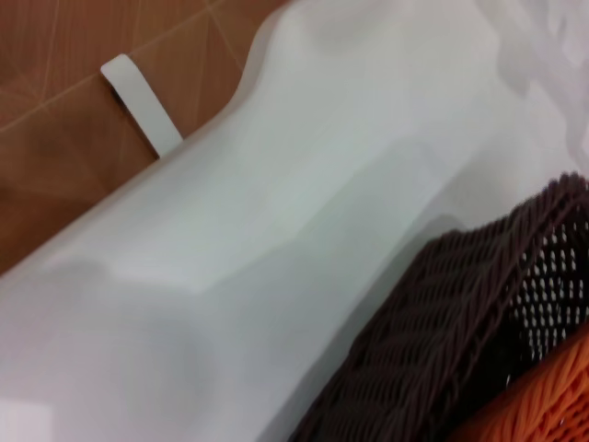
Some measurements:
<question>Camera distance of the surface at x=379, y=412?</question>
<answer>0.240 metres</answer>
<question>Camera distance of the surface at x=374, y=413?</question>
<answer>0.242 metres</answer>
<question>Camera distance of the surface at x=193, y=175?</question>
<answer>0.251 metres</answer>
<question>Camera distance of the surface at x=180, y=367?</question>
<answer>0.249 metres</answer>
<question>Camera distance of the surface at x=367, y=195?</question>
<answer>0.325 metres</answer>
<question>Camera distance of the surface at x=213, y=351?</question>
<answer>0.259 metres</answer>
